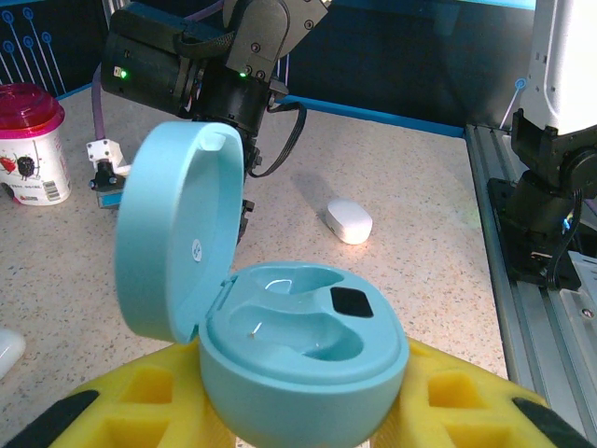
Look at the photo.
Ranking the point at (125, 399) and the point at (391, 206) by depth, the farther comes out as the point at (391, 206).
The segment joining the point at (506, 304) and the point at (324, 76) has a length of 21 inches.
The point at (324, 76) is at a depth of 28 inches.
Relative to the camera, the point at (438, 82) sits at a depth of 26 inches.
The segment joining the point at (125, 399) and the point at (438, 82) has a length of 29 inches.
From the viewpoint of this photo, the point at (461, 175) is 21 inches away.
In this photo, of the point at (506, 304) and the point at (266, 428), the more distant one is the point at (506, 304).
